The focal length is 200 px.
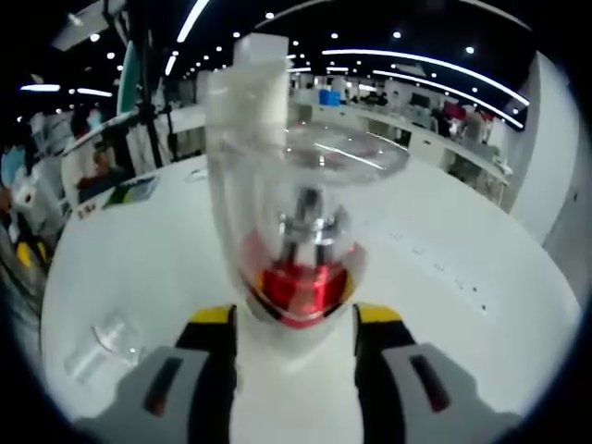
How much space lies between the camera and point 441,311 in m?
0.159

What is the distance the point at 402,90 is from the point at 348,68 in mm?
1702

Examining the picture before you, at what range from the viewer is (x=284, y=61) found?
0.143ft

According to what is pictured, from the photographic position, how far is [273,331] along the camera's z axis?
0.496 ft

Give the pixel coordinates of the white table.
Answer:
[444, 268]

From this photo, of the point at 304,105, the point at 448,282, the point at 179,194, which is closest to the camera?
the point at 448,282

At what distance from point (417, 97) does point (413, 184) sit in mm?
5317

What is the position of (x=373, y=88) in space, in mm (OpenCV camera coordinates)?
(2180, -3700, 4198)

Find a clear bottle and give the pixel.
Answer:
[277, 185]

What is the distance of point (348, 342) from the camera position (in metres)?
0.144

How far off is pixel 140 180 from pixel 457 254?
694mm

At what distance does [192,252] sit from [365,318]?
21.3 cm

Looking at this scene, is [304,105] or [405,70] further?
[405,70]

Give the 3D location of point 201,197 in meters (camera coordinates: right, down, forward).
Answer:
(-0.171, -0.040, 0.320)

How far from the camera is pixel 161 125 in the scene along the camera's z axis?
126.8 centimetres

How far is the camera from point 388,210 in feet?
1.051

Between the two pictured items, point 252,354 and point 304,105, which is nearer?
point 252,354

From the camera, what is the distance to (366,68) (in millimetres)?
4019

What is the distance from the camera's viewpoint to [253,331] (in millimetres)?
150
